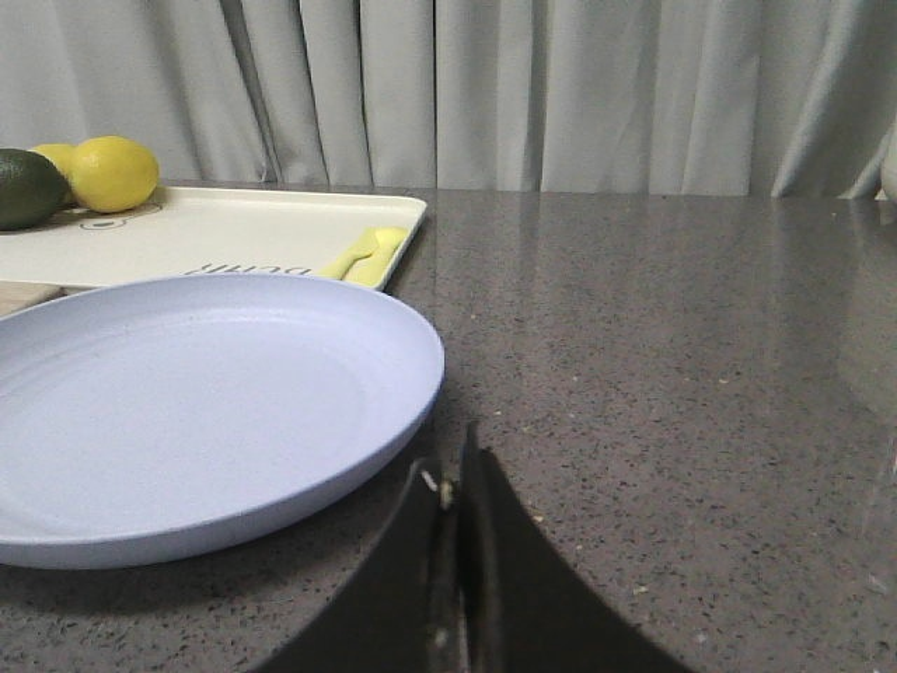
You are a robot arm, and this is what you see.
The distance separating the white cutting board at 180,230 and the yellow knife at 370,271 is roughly 203 millimeters.
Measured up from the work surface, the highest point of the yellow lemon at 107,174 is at 61 millimeters.
